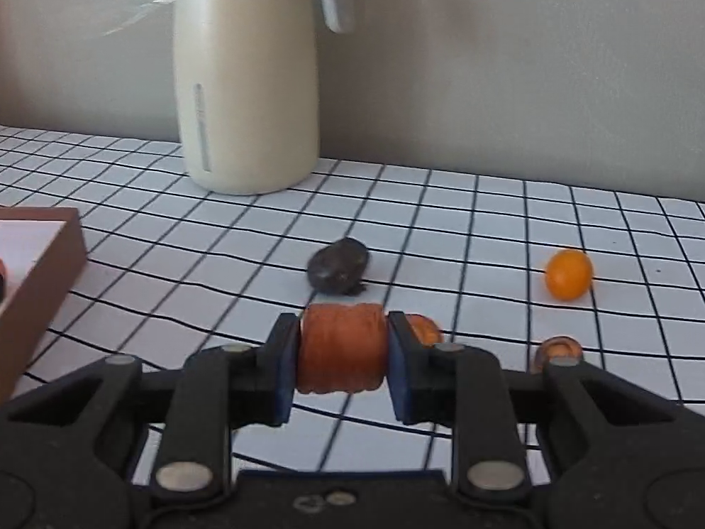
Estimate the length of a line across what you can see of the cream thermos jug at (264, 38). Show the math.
Actual span ≈ 12.4 cm
Opposite edges: (174, 35), (315, 40)
Span in pixels = √((315 - 174)² + (40 - 35)²) = 141 px
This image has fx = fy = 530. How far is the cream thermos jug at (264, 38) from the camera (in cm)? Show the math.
Depth = focal length · actual span / span in pixels = 530 · 12.4 / 141 = 46.6 cm
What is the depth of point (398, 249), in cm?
39.5
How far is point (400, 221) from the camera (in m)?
0.431
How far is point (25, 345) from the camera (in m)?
0.270
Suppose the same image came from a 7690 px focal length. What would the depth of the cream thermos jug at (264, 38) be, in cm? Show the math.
Depth = focal length · actual span / span in pixels = 7690 · 12.4 / 141 = 676.3 cm
